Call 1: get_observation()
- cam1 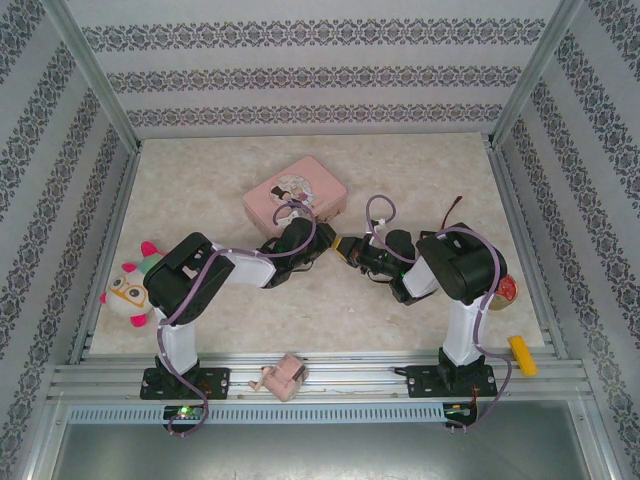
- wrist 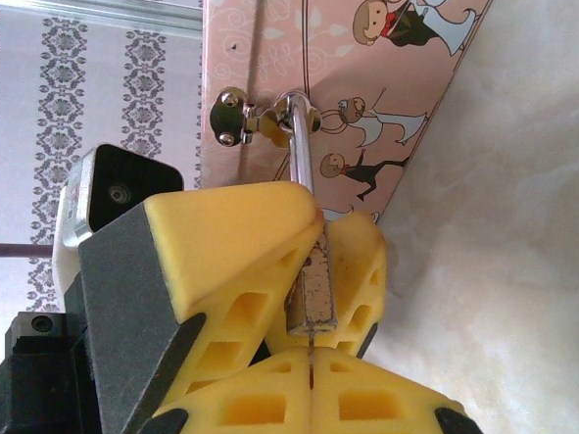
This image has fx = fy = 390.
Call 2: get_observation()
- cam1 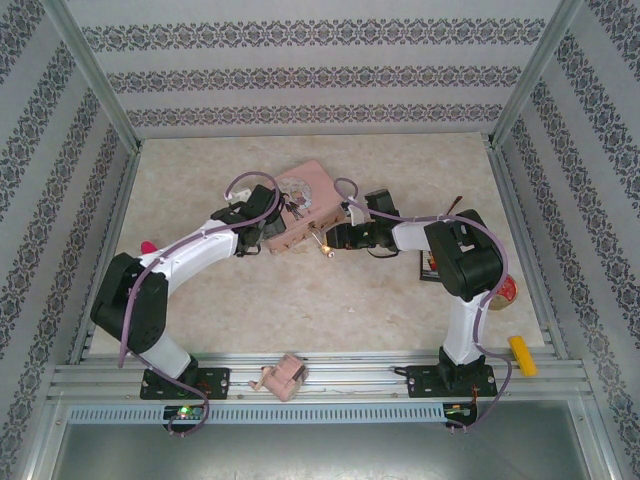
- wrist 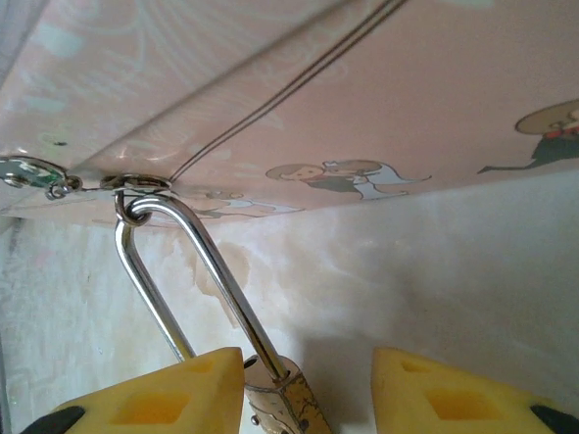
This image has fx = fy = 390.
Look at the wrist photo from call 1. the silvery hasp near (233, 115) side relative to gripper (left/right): left
